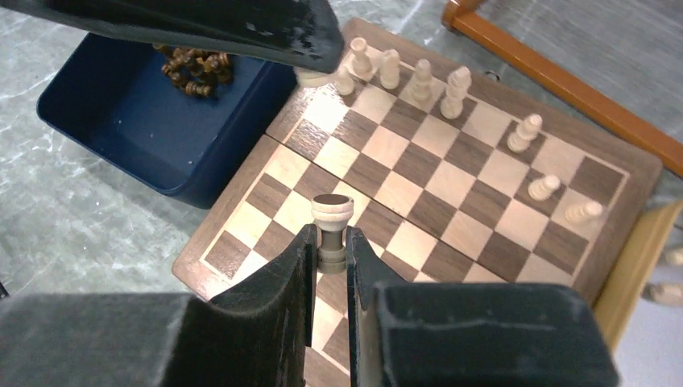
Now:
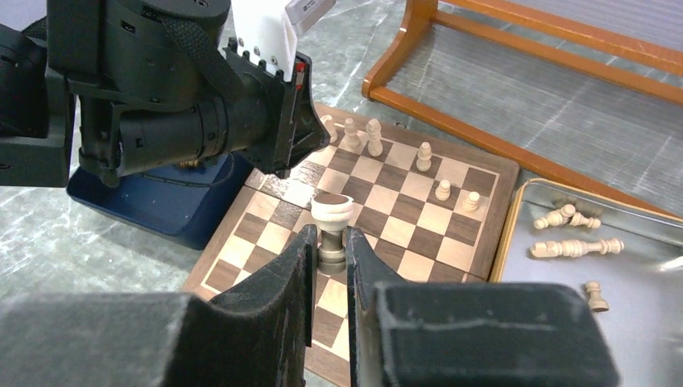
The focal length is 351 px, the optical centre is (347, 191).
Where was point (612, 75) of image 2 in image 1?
out of view
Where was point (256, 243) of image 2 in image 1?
[273, 218]
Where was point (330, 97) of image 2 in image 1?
[394, 19]
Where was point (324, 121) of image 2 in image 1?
[386, 57]
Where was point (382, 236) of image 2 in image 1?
[444, 238]
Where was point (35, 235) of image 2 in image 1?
[14, 156]
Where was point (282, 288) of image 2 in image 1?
on the gripper
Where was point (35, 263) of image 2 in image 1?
[14, 191]
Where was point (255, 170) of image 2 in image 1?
[282, 113]
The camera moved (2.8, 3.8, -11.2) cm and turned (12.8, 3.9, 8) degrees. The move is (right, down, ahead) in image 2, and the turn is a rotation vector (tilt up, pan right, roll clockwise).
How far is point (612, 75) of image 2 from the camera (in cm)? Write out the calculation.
Same point in image 1: out of view, so can't triangulate
Estimated depth ≈ 44.7 cm
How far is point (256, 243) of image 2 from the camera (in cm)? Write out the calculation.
Same point in image 1: (273, 218)
Lens distortion: small
Corrected for the turn = (273, 218) rotated by (-12.8, -3.9, -8) degrees = (254, 313)
Parallax in y = 313 − 243 = 70 px
Pixels from centre = 313 − 191 = 122 px
Depth = (focal length × move down − pixels from centre × move ahead) / parallax = (351 × 3.8 − 122 × (-11.2)) / 70 = (1333.8 − (-1366.4)) / 70 = 2700.2 / 70 = 38.6 cm
